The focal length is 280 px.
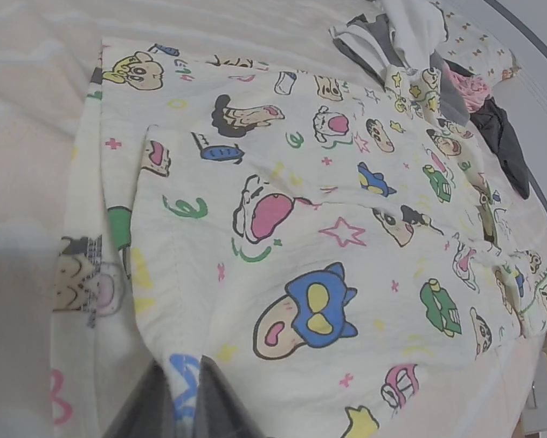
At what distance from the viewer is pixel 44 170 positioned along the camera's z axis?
10.0 cm

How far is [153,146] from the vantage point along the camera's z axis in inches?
4.67

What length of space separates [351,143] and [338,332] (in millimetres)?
166

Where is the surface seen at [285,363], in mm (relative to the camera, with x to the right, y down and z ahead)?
(7, 55, 104)

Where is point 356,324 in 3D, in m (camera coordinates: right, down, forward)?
(0.040, 0.048, 0.130)

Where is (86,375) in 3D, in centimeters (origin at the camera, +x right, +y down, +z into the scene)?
(-6.1, 5.7, 7.5)

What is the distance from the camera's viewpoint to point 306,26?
430mm

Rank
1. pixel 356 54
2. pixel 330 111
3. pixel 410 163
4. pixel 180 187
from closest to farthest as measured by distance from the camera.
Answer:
1. pixel 180 187
2. pixel 330 111
3. pixel 410 163
4. pixel 356 54

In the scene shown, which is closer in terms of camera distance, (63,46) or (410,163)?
(63,46)

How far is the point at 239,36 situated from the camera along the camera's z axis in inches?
11.01

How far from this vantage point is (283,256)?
13.1 cm

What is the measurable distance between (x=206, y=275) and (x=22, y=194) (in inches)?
3.62

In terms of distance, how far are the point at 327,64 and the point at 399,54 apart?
16.7 cm

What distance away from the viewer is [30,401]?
6.3 cm

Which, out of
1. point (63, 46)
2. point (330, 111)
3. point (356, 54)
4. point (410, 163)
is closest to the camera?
point (63, 46)

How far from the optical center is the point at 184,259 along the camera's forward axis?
0.094 metres

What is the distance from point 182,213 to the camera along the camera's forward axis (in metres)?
0.106

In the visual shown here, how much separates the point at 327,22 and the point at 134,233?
62.5cm

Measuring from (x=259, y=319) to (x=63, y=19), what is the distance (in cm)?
27.4

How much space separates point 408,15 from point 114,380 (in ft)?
2.087

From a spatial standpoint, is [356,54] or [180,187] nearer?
[180,187]

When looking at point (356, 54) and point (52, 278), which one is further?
point (356, 54)

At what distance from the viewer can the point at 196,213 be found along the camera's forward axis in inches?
4.34
